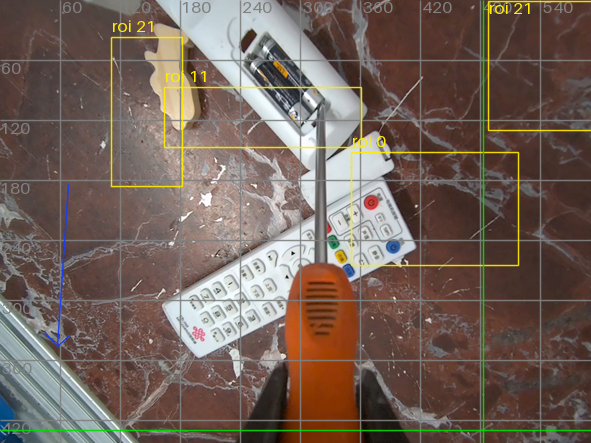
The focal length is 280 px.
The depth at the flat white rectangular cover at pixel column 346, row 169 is 17.8 cm.
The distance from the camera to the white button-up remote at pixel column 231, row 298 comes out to 20.4 cm.
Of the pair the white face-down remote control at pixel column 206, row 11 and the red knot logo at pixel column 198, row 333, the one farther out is the red knot logo.
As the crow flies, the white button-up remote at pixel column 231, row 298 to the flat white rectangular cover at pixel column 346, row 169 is 11.6 cm.
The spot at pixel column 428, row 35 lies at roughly 15.6 cm from the camera.
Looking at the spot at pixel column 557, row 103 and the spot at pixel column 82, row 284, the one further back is the spot at pixel column 82, row 284.
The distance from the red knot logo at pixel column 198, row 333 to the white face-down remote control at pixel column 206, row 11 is 19.6 cm.
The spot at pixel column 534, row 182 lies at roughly 16.3 cm from the camera.
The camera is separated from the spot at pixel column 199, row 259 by 22.6 cm.
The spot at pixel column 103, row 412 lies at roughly 29.5 cm from the camera.
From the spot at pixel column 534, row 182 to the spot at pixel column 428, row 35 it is 10.7 cm.
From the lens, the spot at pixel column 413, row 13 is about 15.5 cm away.
